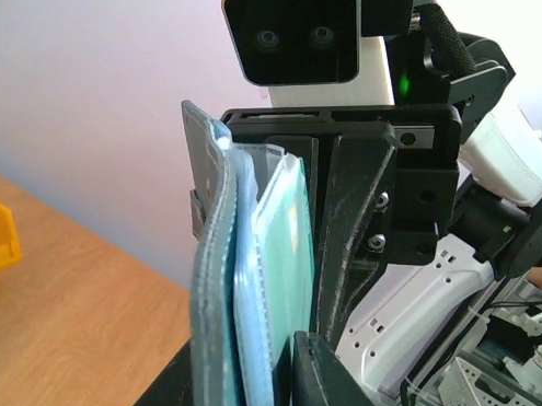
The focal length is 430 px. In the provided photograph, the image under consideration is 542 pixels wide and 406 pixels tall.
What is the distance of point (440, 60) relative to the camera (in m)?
0.25

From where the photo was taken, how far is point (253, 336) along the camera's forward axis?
7.0 centimetres

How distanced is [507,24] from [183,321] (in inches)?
26.51

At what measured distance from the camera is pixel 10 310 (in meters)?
0.48

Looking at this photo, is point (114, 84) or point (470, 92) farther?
point (114, 84)

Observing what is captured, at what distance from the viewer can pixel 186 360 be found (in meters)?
0.07

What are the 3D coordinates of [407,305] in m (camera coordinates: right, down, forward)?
(0.142, 0.107, 0.451)

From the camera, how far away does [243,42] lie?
0.15m

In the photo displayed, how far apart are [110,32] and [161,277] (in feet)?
1.39

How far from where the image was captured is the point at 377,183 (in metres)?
0.15

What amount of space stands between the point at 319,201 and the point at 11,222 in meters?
0.50

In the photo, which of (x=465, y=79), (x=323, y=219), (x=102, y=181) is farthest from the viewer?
(x=102, y=181)

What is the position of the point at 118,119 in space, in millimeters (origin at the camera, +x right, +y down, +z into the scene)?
(-263, -144, 730)

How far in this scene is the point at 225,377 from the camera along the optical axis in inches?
2.57

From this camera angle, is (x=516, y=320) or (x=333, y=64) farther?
(x=516, y=320)

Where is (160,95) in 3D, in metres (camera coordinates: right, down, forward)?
(-0.187, -0.181, 0.718)

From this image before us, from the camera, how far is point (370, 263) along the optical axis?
0.18 m

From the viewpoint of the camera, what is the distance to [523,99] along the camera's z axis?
68.5 centimetres

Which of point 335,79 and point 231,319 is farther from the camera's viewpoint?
point 335,79

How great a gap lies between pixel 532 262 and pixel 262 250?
18.07 inches

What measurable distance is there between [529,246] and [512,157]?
11.0cm

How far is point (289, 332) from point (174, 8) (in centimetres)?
70.5

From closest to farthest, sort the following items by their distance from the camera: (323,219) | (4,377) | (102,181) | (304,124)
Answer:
(323,219) < (304,124) < (4,377) < (102,181)
